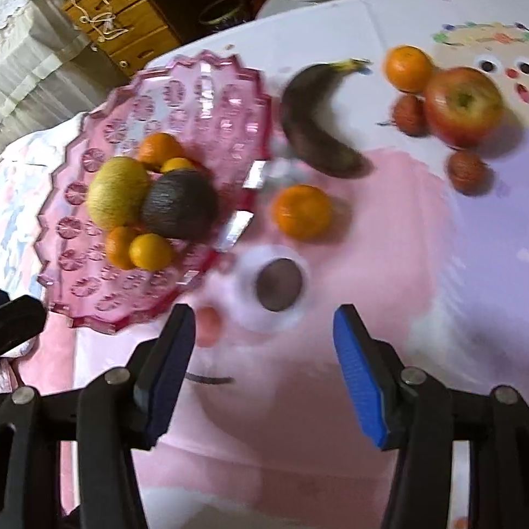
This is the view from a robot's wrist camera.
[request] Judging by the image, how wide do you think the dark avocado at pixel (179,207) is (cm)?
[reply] ~5.9 centimeters
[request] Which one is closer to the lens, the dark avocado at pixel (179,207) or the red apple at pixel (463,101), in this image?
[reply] the red apple
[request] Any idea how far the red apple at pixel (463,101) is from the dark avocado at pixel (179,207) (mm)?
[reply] ~223 millimeters
